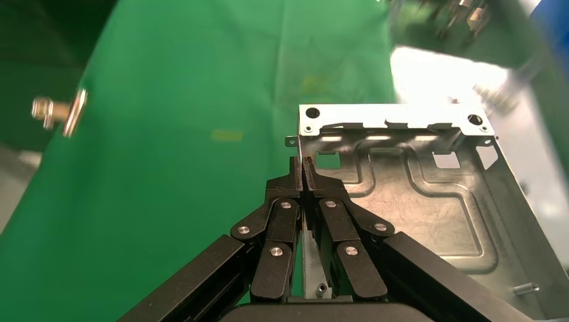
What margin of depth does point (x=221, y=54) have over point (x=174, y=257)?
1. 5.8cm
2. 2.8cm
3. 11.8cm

3.

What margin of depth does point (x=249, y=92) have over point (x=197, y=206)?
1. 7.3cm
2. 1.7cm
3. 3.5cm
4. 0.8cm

1.

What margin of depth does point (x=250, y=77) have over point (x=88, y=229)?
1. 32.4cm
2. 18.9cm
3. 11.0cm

3.

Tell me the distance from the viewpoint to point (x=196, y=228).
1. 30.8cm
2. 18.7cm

1.

